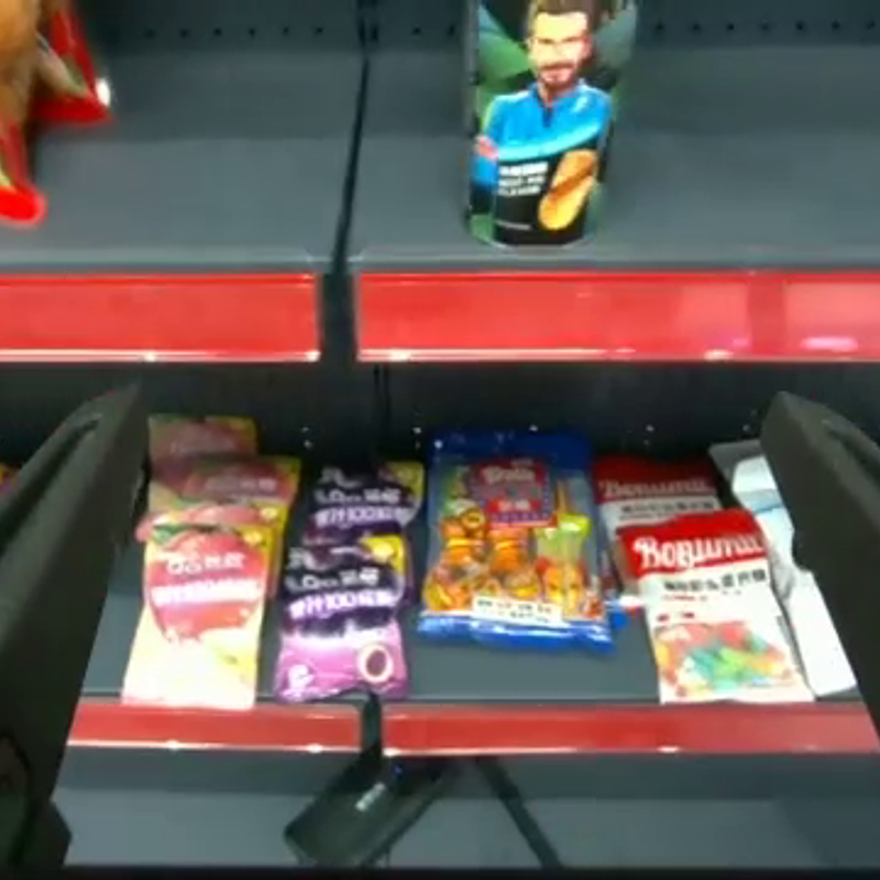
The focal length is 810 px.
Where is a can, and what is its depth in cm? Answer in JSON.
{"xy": [551, 47], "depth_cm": 30.8}
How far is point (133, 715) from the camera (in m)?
0.678
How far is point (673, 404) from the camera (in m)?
0.823
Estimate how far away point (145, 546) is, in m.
0.779
